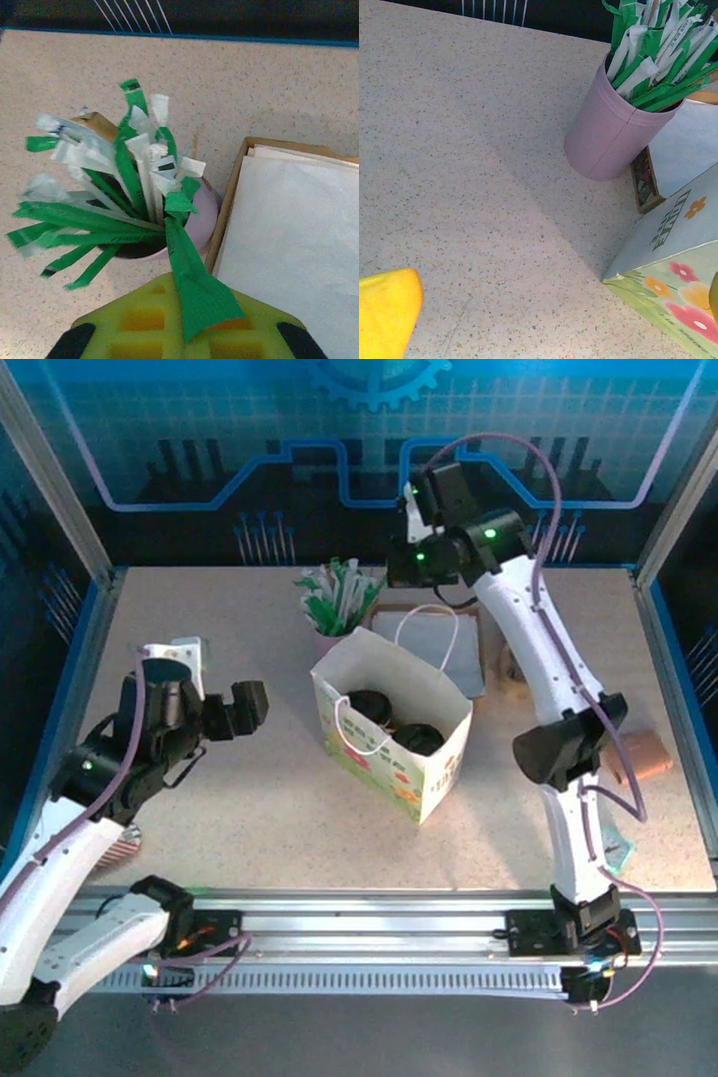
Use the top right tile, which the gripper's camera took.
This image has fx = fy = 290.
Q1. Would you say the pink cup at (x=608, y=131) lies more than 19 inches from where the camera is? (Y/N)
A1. N

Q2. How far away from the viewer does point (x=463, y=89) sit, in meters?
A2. about 0.458 meters

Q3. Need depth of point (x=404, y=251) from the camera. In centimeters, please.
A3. about 33.7 centimeters

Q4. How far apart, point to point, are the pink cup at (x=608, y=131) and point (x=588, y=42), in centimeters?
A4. about 32.3 centimeters

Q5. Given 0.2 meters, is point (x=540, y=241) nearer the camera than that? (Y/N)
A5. N

